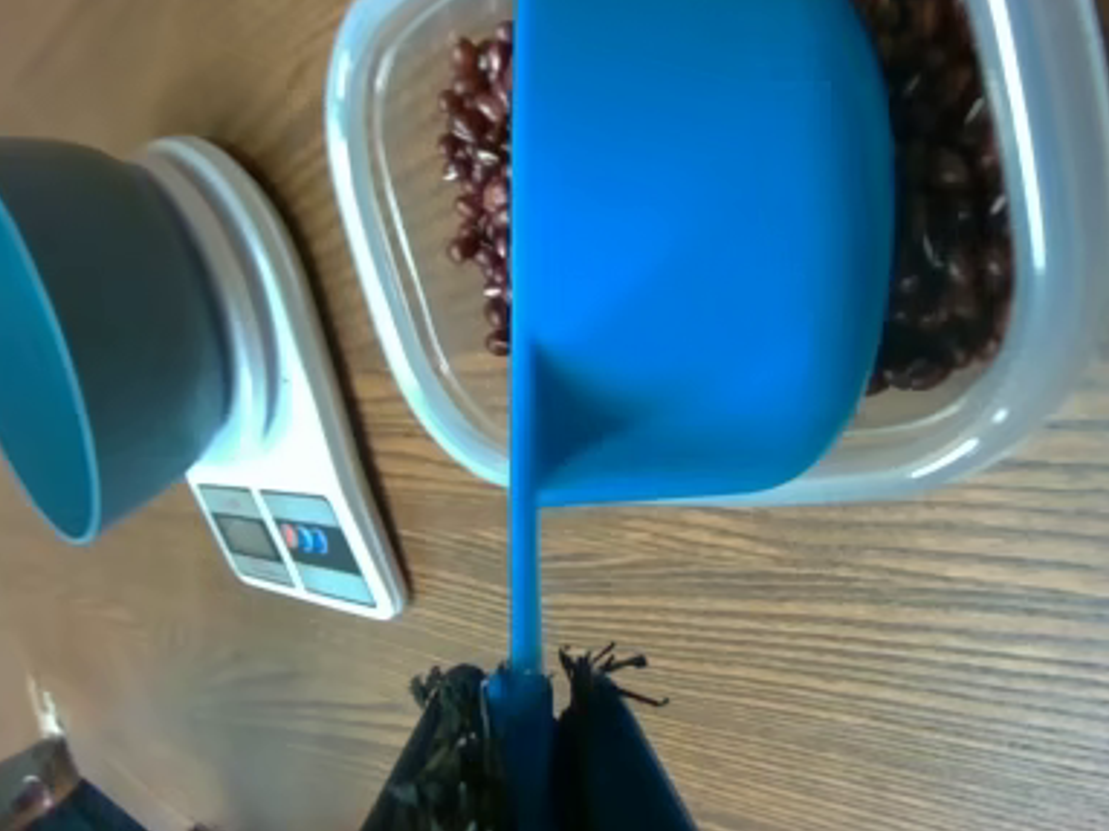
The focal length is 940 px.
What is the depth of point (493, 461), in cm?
21.7
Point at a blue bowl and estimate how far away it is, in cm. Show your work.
Position in the image: (73, 290)
Opposite edges: (9, 141), (156, 494)
Size in the image = √((156 - 9)² + (494 - 141)²) = 382 px
Actual size ≈ 13.7 cm
Depth = focal length × actual size / size in the image = 940 × 13.7 / 382 = 33.7 cm
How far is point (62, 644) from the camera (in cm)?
93.1
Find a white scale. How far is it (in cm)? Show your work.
Position in the image: (279, 476)
Opposite edges: (170, 140), (318, 603)
Size in the image = √((318 - 170)² + (603 - 140)²) = 486 px
Actual size ≈ 21.6 cm
Depth = focal length × actual size / size in the image = 940 × 21.6 / 486 = 41.8 cm
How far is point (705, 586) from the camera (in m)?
0.28
